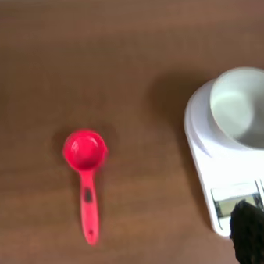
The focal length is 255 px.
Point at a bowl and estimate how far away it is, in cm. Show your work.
Location: (255, 108)
Edges: (256, 69), (256, 148)
Span in pixels = 148 - 69 = 79 px
Actual span ≈ 11.2 cm
Depth = focal length × actual span / span in pixels = 255 × 11.2 / 79 = 36.2 cm
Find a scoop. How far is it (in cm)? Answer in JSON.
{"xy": [83, 150], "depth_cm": 38.4}
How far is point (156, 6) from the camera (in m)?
0.539
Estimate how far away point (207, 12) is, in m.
0.533
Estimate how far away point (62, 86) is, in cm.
44.9
